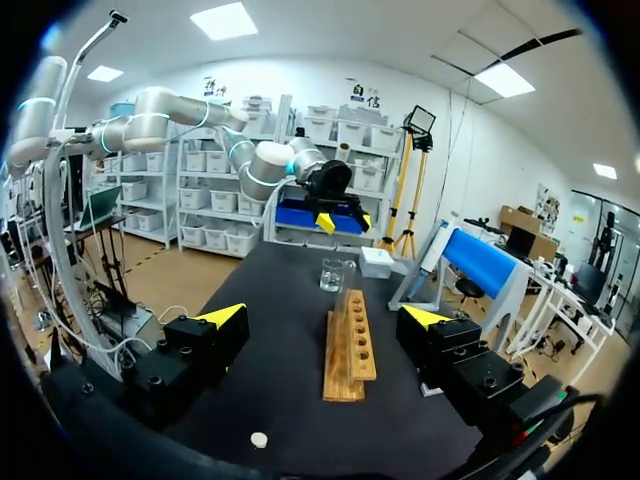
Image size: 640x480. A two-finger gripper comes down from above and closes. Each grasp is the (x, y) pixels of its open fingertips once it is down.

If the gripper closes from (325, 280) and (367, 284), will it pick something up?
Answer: Yes

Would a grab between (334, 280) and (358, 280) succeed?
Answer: Yes

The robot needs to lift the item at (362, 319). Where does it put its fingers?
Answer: [[333, 275], [357, 277]]

